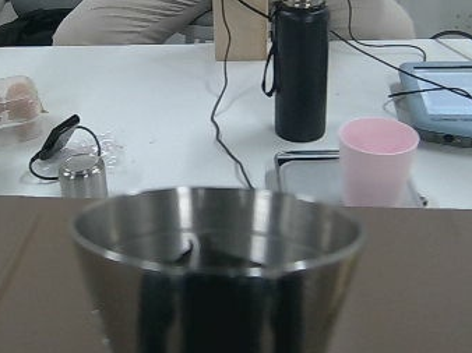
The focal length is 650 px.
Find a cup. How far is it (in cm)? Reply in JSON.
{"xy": [377, 147], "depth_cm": 64.0}
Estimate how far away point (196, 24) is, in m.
1.498
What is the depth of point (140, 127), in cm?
96.3
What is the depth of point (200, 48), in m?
1.243
